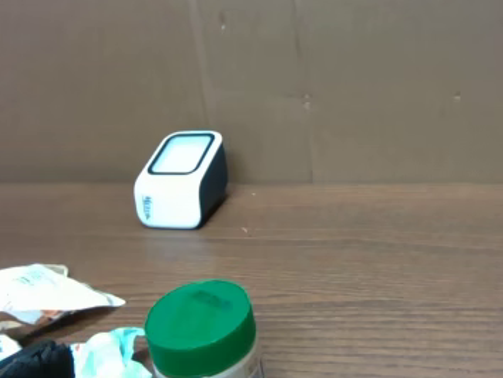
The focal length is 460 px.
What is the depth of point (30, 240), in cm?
58.6
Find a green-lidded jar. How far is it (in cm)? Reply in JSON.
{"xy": [201, 324], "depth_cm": 27.3}
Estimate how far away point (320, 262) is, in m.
0.47
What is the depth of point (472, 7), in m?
0.52
